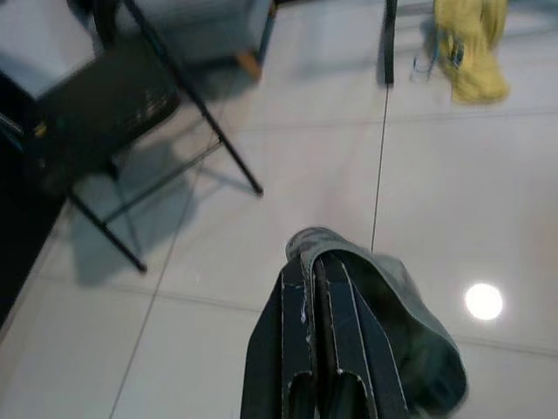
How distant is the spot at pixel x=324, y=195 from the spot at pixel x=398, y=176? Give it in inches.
7.2 inches

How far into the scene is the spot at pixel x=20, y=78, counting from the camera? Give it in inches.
35.8 inches

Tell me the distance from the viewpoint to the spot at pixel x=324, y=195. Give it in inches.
35.2 inches

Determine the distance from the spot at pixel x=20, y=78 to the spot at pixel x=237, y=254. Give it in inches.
28.4 inches

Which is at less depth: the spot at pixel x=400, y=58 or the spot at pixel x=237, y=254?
The spot at pixel x=237, y=254

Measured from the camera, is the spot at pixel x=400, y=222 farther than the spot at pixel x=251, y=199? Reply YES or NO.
NO

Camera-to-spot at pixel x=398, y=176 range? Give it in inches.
34.1 inches

